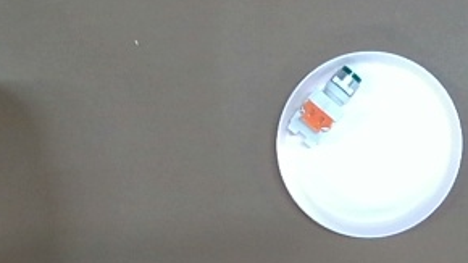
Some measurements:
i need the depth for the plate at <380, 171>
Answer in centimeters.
64 cm
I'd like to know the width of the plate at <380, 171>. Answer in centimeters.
19 cm
